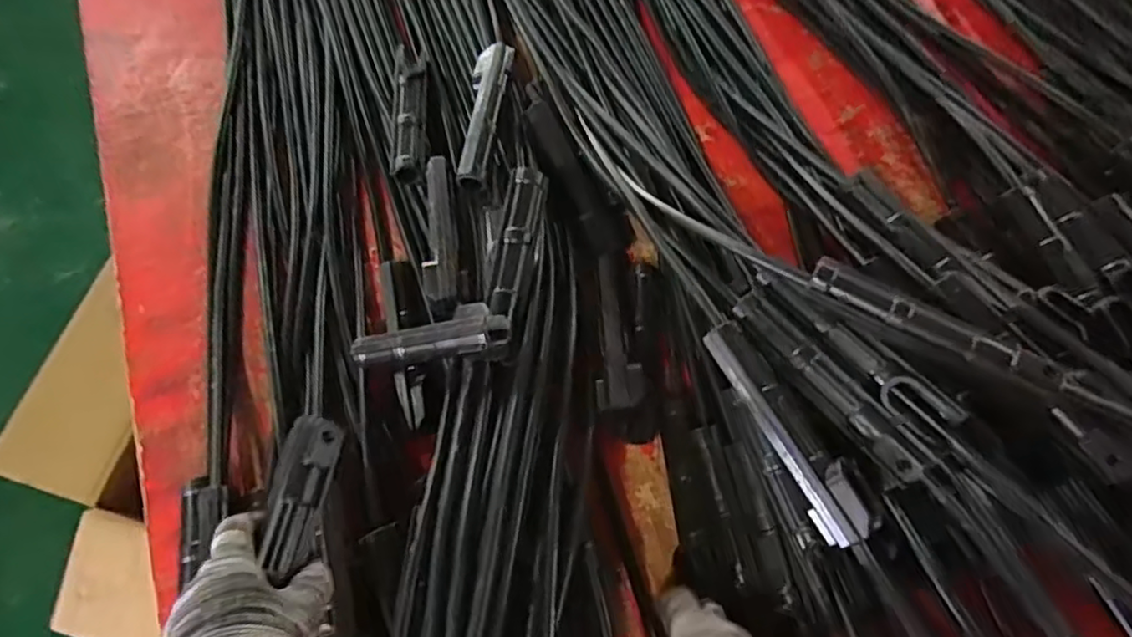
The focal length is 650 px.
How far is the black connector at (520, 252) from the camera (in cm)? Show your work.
Edges: (535, 169), (502, 315)
True size ≈ 11.6 cm
Size in pixels = √((535 - 502)² + (315 - 169)²) = 150 px
Distance from the camera = focal length × true size / size in pixels = 650 × 11.6 / 150 = 50.3 cm
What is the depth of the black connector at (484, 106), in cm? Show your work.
Edges: (499, 42), (466, 186)
True size ≈ 13.4 cm
Size in pixels = √((499 - 466)² + (186 - 42)²) = 148 px
Distance from the camera = focal length × true size / size in pixels = 650 × 13.4 / 148 = 58.9 cm
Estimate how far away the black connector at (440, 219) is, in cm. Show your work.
Edges: (439, 156), (439, 301)
True size ≈ 12.5 cm
Size in pixels = 301 - 156 = 145 px
Distance from the camera = focal length × true size / size in pixels = 650 × 12.5 / 145 = 56.0 cm
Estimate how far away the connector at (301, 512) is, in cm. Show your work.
Edges: (319, 416), (274, 586)
True size ≈ 10.9 cm
Size in pixels = √((319 - 274)² + (586 - 416)²) = 176 px
Distance from the camera = focal length × true size / size in pixels = 650 × 10.9 / 176 = 40.3 cm
